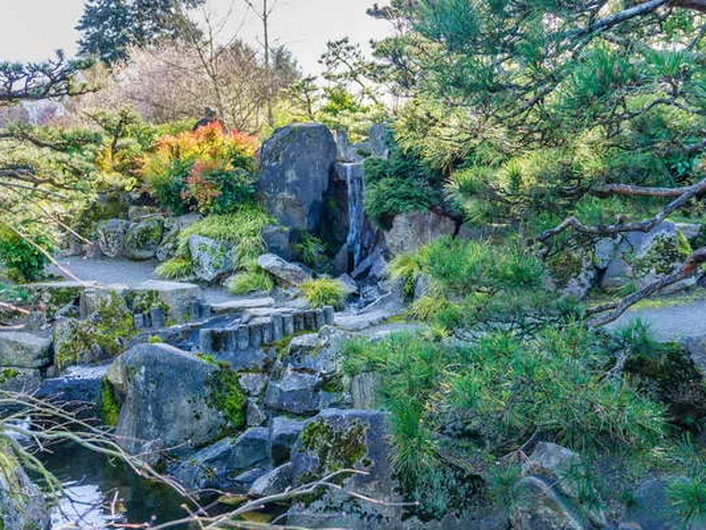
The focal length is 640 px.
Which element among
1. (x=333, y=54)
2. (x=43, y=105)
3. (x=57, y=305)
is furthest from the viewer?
(x=43, y=105)

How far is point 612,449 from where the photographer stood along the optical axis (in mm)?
3641

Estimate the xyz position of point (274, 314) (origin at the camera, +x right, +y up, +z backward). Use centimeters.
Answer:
(-83, -53, -679)

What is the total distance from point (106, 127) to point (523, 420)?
7.03m

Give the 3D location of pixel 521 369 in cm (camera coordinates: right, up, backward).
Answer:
(78, -48, -296)

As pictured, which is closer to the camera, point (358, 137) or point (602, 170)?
point (602, 170)

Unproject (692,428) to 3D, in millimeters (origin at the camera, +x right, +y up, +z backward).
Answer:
(2114, -1020, -3986)

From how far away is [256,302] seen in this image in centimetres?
808

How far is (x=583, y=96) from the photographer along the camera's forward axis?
2442 millimetres

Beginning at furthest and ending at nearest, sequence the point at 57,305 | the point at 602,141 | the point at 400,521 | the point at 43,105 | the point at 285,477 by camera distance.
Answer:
the point at 43,105
the point at 57,305
the point at 285,477
the point at 400,521
the point at 602,141

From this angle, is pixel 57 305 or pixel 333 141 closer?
pixel 57 305

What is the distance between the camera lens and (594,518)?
3.44 meters

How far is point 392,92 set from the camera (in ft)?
12.2

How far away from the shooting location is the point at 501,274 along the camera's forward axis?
10.9 ft

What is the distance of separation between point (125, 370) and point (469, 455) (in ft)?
11.1

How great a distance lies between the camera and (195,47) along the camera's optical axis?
15.5 meters

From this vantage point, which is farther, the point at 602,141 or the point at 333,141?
the point at 333,141

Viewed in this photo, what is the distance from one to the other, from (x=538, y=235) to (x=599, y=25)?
1083mm

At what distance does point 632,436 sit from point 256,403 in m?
3.75

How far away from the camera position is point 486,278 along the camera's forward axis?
3.39 m

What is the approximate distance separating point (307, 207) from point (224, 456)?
5.97 m

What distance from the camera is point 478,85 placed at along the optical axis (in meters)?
3.02

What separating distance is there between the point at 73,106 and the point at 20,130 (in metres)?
12.0
